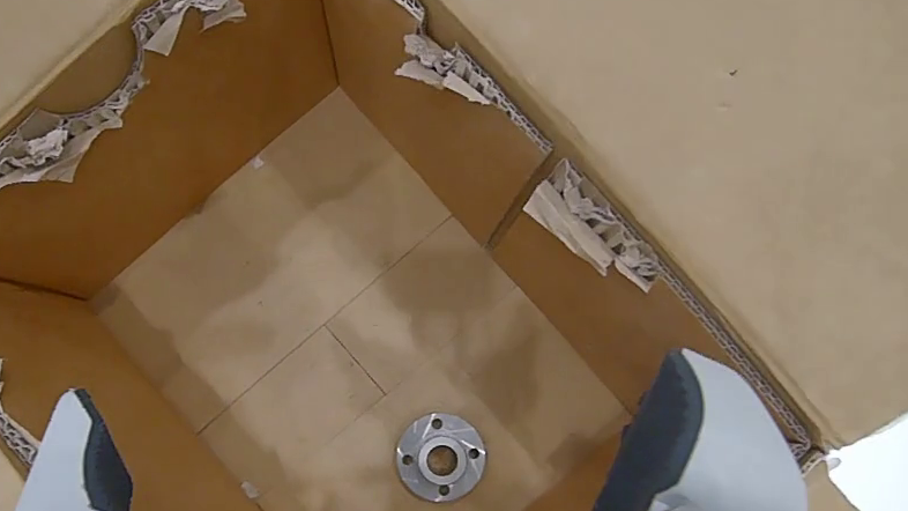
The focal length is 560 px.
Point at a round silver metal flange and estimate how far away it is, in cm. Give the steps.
Pixel: (438, 454)
Edge pixels: (409, 489), (472, 426)
Apparent size = √((472 − 409)² + (489 − 426)²) = 89 px
Physical size ≈ 5.6 cm
Distance = focal length × physical size / apparent size = 560 × 5.6 / 89 = 35.2 cm
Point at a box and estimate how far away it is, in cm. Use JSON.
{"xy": [577, 73], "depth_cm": 20.0}
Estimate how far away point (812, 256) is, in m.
0.190
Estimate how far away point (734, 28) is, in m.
0.184
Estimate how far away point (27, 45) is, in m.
0.208
